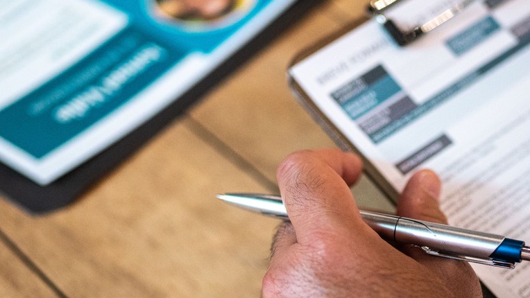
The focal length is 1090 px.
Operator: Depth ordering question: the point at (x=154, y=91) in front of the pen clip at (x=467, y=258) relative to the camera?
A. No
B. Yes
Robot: A
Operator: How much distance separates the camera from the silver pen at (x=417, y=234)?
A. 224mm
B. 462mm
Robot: B
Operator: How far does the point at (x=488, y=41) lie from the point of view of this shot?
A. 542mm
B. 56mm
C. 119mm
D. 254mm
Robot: A
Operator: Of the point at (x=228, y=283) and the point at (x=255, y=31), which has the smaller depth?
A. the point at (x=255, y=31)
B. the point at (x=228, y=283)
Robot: B
